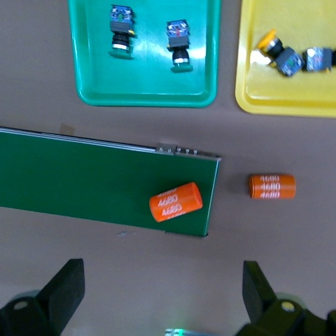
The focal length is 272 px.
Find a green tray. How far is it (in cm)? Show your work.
Pixel: (148, 80)
Opposite edges: (73, 53), (218, 53)
Size in pixels = 218 - 73 = 145 px
Actual size: about 25.1 cm
Depth = focal length * actual size / size in pixels = 272 * 25.1 / 145 = 47.1 cm
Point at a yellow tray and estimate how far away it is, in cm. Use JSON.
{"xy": [308, 94], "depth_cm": 48.7}
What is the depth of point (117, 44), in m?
0.455
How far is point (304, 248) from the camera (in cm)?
58.1
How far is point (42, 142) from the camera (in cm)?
47.7
